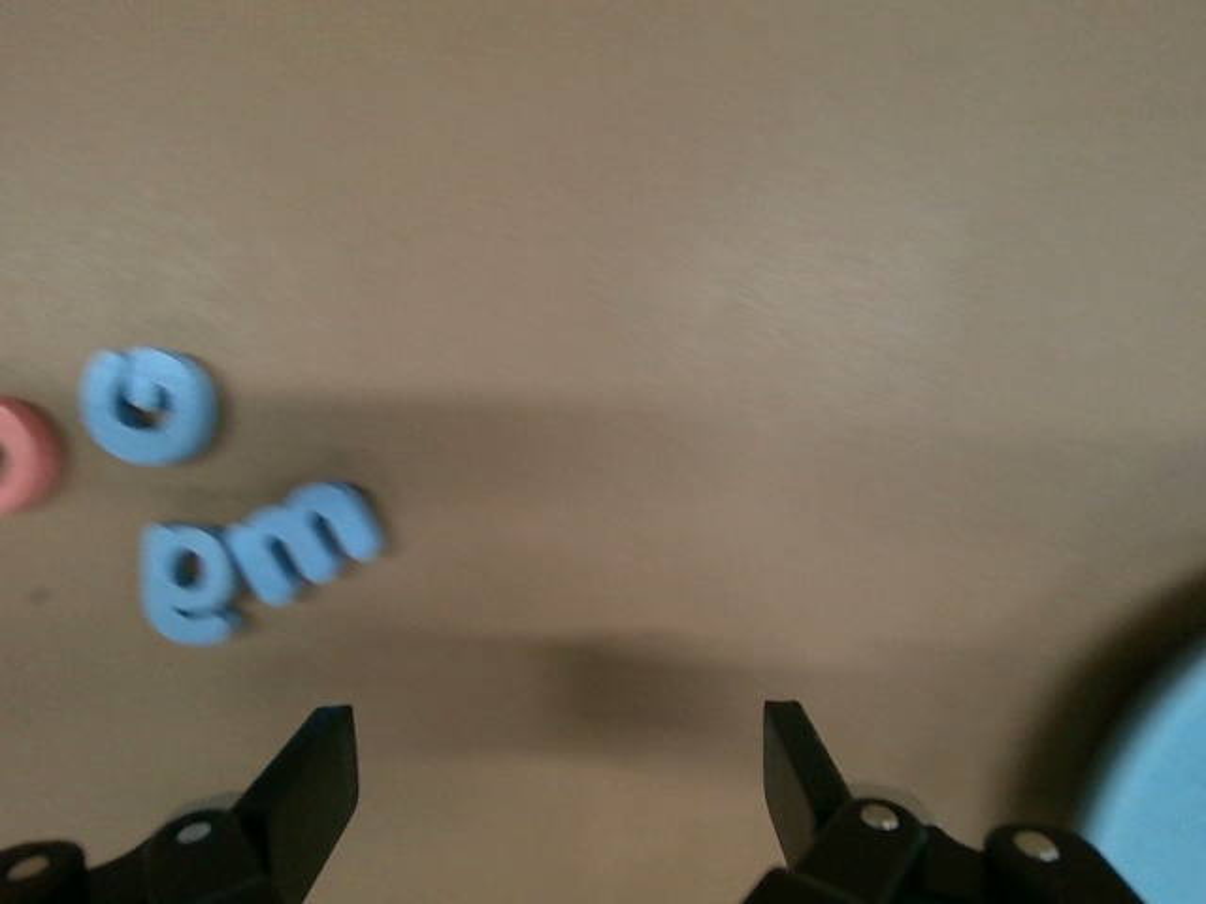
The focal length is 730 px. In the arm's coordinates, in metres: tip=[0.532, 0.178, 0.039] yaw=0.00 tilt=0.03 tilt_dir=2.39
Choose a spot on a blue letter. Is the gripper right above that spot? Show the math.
Blue letter: pixel (294, 537)
Spot straight below the gripper: (571, 648)
Error right in the picture ≈ -0.074 m
Error up in the picture ≈ 0.035 m
Picture right, in the arm's axes = (cos(yaw), sin(yaw)) = (cos(0.00), sin(0.00)) = (1.000, 0.000)
Picture up, in the arm's axes = (-sin(yaw), cos(yaw)) = (0.000, 1.000)
Move = error right · picture right + error up · picture up = -0.074 · (1.000, 0.000) + 0.035 · (0.000, 1.000) = (-0.074, 0.035) m
New position = tip + move = (0.532, 0.178) + (-0.074, 0.035) = (0.458, 0.213) m
Distance to move = √((-0.074)² + 0.035²) = 0.082 m
Lined up (within 0.02 m)? 0.082 ≥ 0.02, so no
